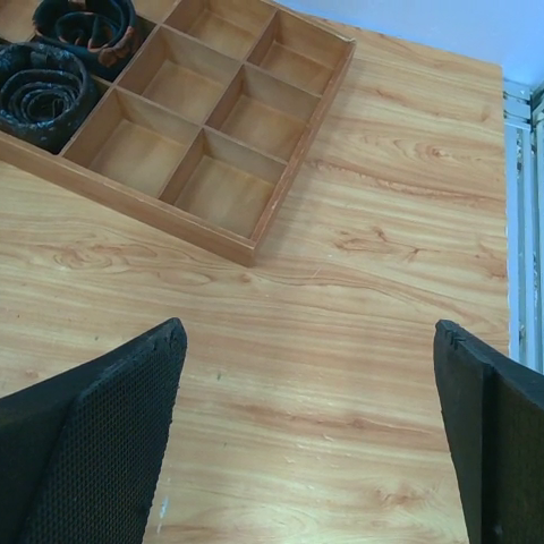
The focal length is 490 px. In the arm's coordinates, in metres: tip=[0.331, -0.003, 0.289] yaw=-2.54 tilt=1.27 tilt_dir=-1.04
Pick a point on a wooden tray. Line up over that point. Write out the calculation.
Wooden tray: pixel (185, 150)
Going straight down, the gripper lands at: (246, 420)
Error right in the picture ≈ -0.074 m
Error up in the picture ≈ 0.223 m
Picture right, in the arm's axes = (cos(yaw), sin(yaw)) = (cos(-2.54), sin(-2.54)) = (-0.824, -0.566)
Picture up, in the arm's axes = (-sin(yaw), cos(yaw)) = (0.566, -0.824)
Move = error right · picture right + error up · picture up = -0.074 · (-0.824, -0.566) + 0.223 · (0.566, -0.824) = (0.187, -0.142) m
New position = tip + move = (0.331, -0.003) + (0.187, -0.142) = (0.518, -0.145) m
Distance to move = √(0.187² + (-0.142)²) = 0.235 m
Lined up already (within 0.02 m)? 0.235 ≥ 0.02, so no
